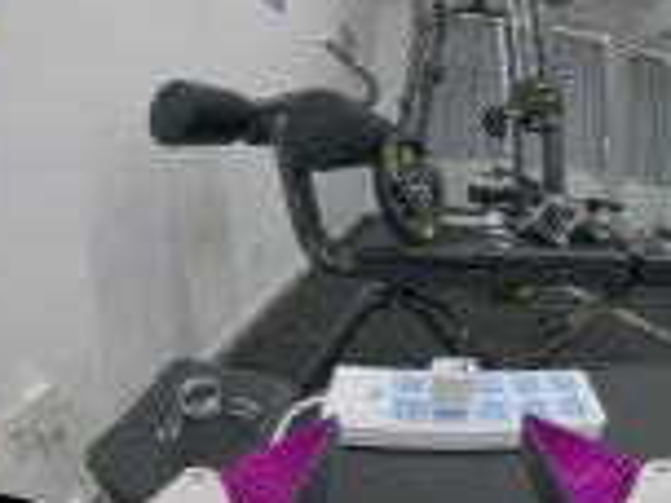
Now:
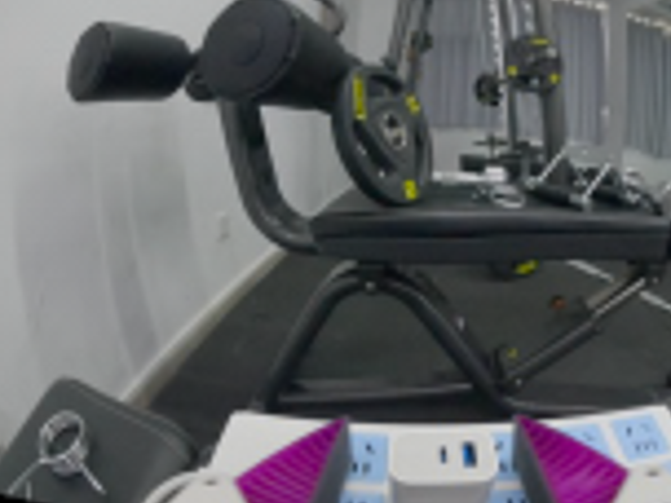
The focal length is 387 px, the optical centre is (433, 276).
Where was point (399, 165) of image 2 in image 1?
[421, 212]
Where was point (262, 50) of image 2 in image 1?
[332, 136]
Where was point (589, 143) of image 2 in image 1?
[591, 173]
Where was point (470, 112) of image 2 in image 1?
[478, 143]
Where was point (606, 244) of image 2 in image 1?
[576, 274]
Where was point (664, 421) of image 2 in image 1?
[579, 378]
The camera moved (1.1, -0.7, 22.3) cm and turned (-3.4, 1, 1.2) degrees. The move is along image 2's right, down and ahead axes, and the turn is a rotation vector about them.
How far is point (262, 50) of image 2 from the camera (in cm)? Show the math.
Match in image 1: (332, 136)
Lens distortion: too large to triangulate
Depth by eye ≈ 34.3 cm
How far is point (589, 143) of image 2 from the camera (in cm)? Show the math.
Match in image 1: (591, 173)
Lens distortion: too large to triangulate
Depth by eye ≈ 417.2 cm
